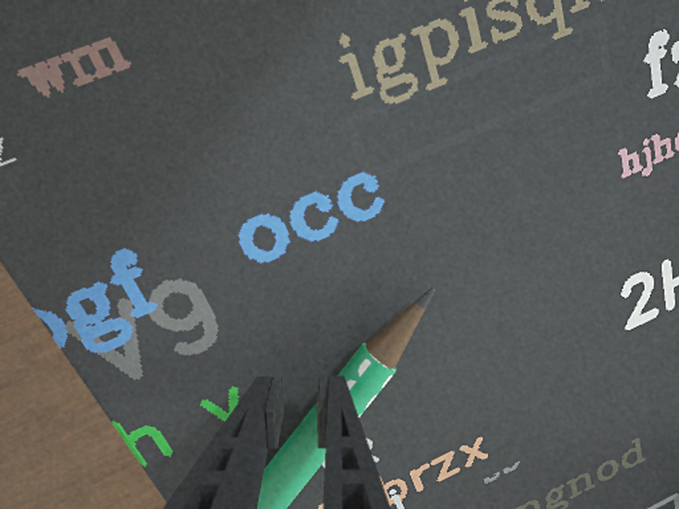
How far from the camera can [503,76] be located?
0.115m

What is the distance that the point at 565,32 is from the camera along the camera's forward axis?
0.378ft

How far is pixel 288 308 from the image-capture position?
120 millimetres

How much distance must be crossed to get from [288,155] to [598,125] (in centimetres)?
8.6

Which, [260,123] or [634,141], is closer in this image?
[260,123]

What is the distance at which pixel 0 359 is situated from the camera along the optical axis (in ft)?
2.662

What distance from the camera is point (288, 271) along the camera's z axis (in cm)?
11.7

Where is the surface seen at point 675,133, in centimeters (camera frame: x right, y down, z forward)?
(9.8, -3.5, 13.1)

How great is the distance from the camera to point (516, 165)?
0.402ft

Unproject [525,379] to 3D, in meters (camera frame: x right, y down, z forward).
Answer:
(0.060, 0.040, 0.145)

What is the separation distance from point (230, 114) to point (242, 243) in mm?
30

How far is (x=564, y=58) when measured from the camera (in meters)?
0.117

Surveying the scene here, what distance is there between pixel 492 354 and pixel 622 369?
2.02 inches

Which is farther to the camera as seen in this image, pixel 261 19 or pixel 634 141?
pixel 634 141

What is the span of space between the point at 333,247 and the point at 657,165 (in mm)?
99

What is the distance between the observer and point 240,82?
0.333 ft

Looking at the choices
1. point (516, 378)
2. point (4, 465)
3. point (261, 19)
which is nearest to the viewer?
point (261, 19)
